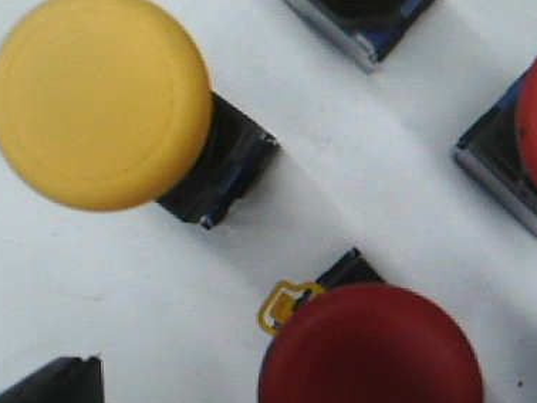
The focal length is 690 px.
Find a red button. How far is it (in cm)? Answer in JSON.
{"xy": [370, 383], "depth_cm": 11.6}
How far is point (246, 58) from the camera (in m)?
0.192
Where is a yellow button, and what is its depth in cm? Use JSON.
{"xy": [98, 97], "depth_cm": 11.7}
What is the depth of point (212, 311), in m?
0.192
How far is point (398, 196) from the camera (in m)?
0.190
